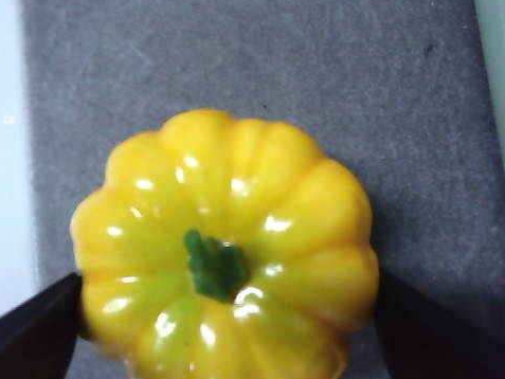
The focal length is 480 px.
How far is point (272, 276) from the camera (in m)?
0.104
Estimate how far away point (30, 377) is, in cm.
9.5
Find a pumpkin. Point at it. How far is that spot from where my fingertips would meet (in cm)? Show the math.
Where the fingertips would meet: at (229, 287), depth ≈ 12.3 cm
Pumpkin: at (223, 265), depth ≈ 10.1 cm
Forward = object depth - fingertip depth = 10.1 - 12.3 = -2.2 cm
Right of the fingertips ≈ -0.1 cm
Down from the fingertips ≈ -1.0 cm
Straight-line distance = sqrt(forward^2 + right^2 + down^2) = sqrt((-2.2)^2 + (-0.1)^2 + (-1.0)^2) = 2.4 cm
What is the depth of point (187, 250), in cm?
10.2
